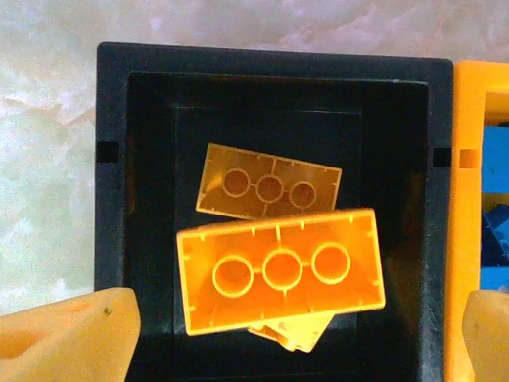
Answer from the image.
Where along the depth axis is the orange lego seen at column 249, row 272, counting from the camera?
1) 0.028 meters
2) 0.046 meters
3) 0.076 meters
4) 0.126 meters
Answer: 4
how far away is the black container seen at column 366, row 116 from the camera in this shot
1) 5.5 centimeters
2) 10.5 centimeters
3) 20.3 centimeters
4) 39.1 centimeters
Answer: 3
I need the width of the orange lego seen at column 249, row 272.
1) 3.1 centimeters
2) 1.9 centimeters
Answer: 1
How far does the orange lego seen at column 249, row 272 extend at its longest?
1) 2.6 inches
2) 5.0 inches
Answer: 1
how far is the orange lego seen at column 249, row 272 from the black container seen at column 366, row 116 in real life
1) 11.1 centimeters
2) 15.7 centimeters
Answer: 1
